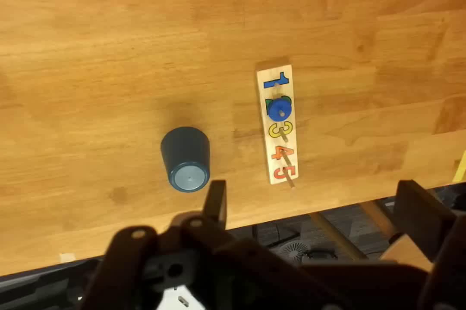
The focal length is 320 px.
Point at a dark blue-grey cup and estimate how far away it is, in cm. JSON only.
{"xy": [186, 150], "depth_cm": 45.1}
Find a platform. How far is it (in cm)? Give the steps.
Position in the image: (275, 141)
Edges: (263, 126), (295, 122)
Size in pixels = sqrt((295 - 263)^2 + (126 - 122)^2) = 32 px
Physical size: about 5.4 cm
Distance from the camera = focal length * physical size / size in pixels = 320 * 5.4 / 32 = 54.0 cm
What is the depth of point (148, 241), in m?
0.101
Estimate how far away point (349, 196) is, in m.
0.651
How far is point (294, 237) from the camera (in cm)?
186.8
